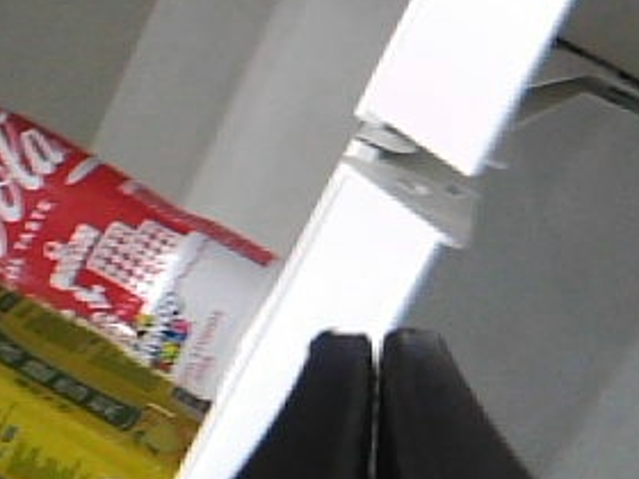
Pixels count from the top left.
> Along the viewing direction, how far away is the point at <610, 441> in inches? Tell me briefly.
Approximately 25.4 inches.
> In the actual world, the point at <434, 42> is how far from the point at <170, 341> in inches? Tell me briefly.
Around 6.4 inches, point to point.
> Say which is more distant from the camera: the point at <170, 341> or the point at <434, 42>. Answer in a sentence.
The farther one is the point at <170, 341>.
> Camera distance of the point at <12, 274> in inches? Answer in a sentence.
Its depth is about 14.2 inches.
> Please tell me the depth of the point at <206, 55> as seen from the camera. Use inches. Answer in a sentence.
The point at <206, 55> sits about 24.8 inches away.
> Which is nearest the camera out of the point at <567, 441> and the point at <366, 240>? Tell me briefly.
Should be the point at <366, 240>.
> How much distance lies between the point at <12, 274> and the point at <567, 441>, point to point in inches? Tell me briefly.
Looks like 15.3 inches.
